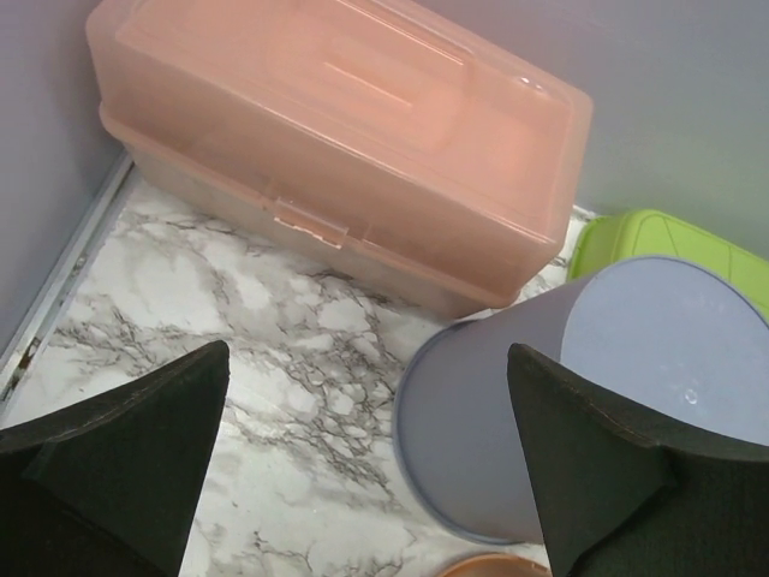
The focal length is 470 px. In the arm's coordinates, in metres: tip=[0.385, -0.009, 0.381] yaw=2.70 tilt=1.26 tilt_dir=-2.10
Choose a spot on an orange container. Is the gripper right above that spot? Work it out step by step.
Orange container: at (356, 131)
Spot straight below the gripper: (284, 441)
Error right in the image ≈ 0.022 m
Error up in the image ≈ 0.216 m
Image right, in the arm's axes = (cos(yaw), sin(yaw)) = (cos(2.70), sin(2.70)) = (-0.904, 0.427)
Image up, in the arm's axes = (-sin(yaw), cos(yaw)) = (-0.427, -0.904)
Move = error right × image right + error up × image up = 0.022 × (-0.904, 0.427) + 0.216 × (-0.427, -0.904) = (-0.112, -0.186) m
New position = tip + move = (0.385, -0.009) + (-0.112, -0.186) = (0.273, -0.195) m
Length of the move = √((-0.112)² + (-0.186)²) = 0.217 m
Lined up (within 0.02 m)? 0.217 ≥ 0.02, so no
